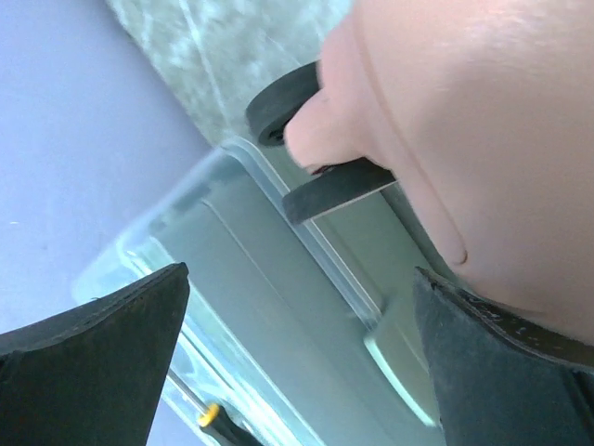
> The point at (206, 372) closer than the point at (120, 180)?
yes
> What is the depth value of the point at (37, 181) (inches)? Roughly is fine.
The depth at the point at (37, 181) is 15 inches.
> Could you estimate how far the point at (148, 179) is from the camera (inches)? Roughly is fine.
Looking through the camera, the point at (148, 179) is about 18 inches away.
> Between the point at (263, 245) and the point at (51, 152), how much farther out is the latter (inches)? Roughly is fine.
Along the optical axis, the point at (51, 152) is offset behind the point at (263, 245) by 5 inches.
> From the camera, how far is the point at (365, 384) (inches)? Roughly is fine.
The point at (365, 384) appears at a camera distance of 11 inches.
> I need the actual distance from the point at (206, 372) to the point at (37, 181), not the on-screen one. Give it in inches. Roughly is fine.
The estimated distance from the point at (37, 181) to the point at (206, 372) is 10 inches.
